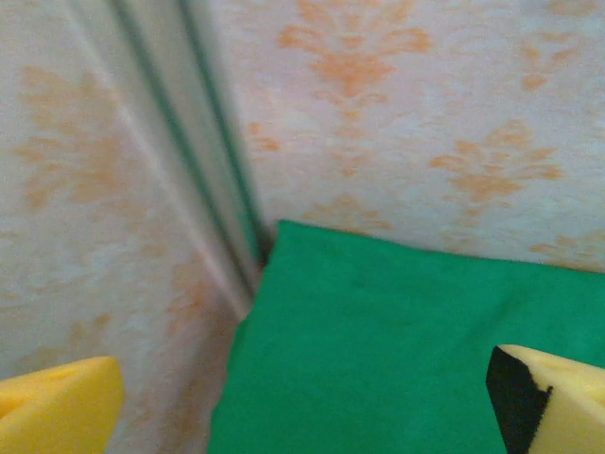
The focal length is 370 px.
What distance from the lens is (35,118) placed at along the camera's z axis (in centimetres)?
11.4

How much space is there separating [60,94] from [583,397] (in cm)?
15.8

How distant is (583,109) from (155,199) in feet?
0.616

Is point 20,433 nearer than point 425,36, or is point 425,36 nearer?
point 20,433

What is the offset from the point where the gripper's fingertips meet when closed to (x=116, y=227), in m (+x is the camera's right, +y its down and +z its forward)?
(-0.078, -0.035, 0.062)

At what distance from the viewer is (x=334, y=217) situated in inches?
9.70

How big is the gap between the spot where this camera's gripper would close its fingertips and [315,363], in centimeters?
13.8

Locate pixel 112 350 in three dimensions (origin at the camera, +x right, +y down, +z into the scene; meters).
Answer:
(-0.084, 0.055, 0.166)

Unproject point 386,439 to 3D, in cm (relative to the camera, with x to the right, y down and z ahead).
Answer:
(4.9, 11.7, 20.3)

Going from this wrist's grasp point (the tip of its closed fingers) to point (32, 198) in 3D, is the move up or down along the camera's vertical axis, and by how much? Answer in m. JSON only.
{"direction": "up", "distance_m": 0.044}

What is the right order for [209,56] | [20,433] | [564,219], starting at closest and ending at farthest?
[20,433]
[209,56]
[564,219]

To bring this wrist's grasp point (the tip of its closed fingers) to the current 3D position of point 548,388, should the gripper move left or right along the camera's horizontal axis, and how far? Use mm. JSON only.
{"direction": "right", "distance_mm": 47}

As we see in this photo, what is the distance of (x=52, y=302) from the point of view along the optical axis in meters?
0.129

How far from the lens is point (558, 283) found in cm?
22.9

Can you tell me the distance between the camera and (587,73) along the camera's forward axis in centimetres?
13.6

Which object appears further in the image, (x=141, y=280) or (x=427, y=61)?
(x=141, y=280)

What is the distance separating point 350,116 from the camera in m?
0.178

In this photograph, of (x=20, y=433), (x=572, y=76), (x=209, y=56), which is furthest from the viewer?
(x=209, y=56)

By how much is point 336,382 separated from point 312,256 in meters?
0.080

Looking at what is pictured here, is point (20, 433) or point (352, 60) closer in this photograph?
point (20, 433)

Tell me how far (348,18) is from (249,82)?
56 millimetres

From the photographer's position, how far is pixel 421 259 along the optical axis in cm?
24.5

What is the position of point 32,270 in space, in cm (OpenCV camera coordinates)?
(-8.6, 1.4, 12.0)

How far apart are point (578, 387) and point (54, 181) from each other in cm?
15.1

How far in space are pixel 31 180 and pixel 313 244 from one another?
0.169 meters

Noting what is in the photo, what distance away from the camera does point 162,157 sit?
171mm

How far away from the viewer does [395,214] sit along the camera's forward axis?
0.229 m
